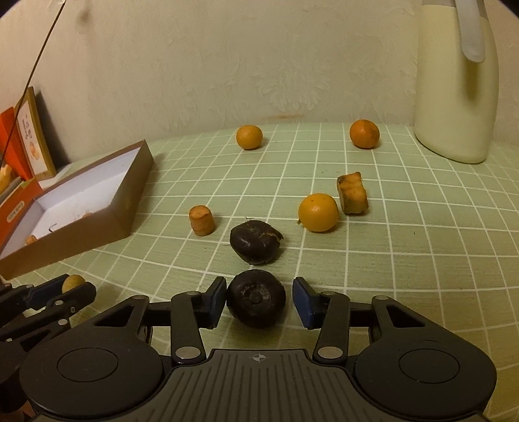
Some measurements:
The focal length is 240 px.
- From the cream thermos jug at (454, 132), how far is the orange fruit at (318, 213)?
(1) 339 mm (2) 237 mm
- 2
- Quick check: width of the orange fruit at (318, 213)?
(1) 34 mm (2) 51 mm (3) 76 mm (4) 23 mm
- 1
- Tell me how far into the scene the orange fruit at (318, 213) sits, measured from the camera.
(1) 64 mm (2) 192 mm (3) 333 mm (4) 111 mm
- 2
